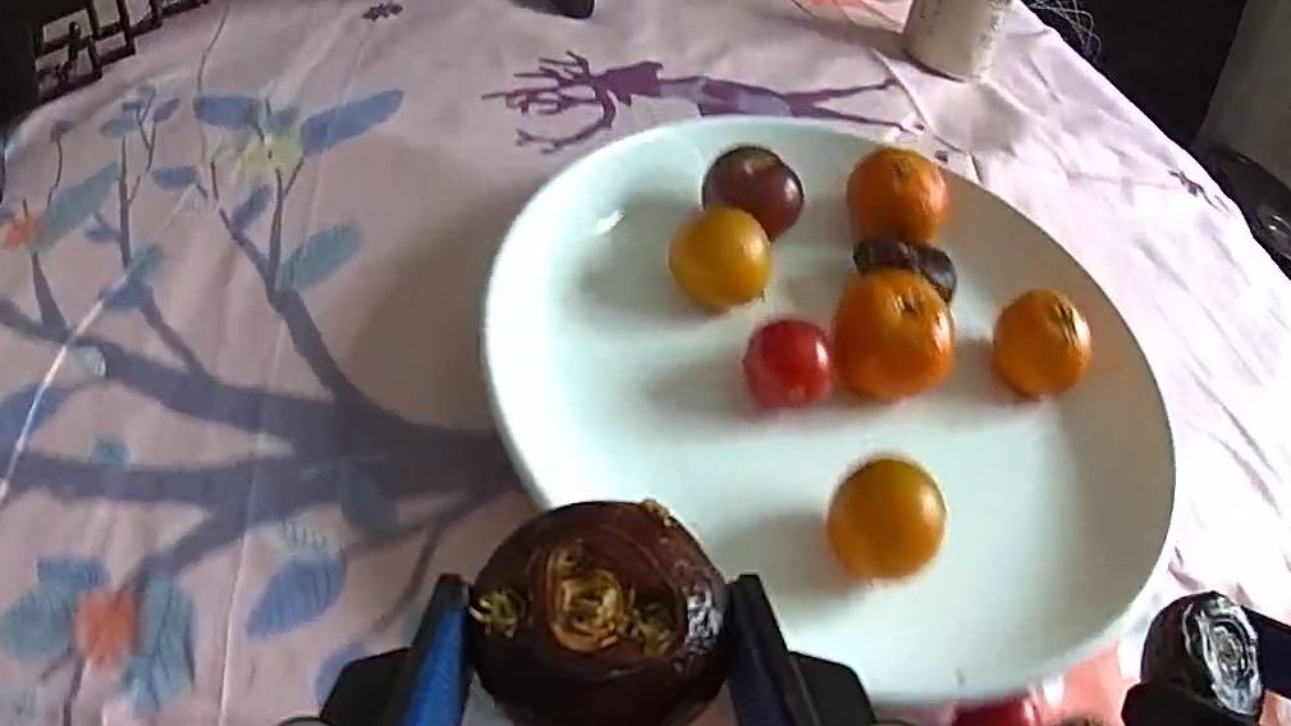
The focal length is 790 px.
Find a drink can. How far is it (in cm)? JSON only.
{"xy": [961, 4], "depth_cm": 41.9}
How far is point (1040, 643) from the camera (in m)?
0.197
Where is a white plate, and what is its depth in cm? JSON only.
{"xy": [612, 380], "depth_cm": 26.4}
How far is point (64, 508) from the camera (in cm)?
22.3
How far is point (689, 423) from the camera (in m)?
0.257
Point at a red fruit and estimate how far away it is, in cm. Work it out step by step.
Pixel: (790, 369)
Edge pixels: (779, 319), (793, 406)
Span in pixels = sqrt((793 - 779)**2 + (406 - 319)**2) = 88 px
Real span ~ 2.8 cm
Distance from the camera = focal length * real span / span in pixels = 790 * 2.8 / 88 = 25.1 cm
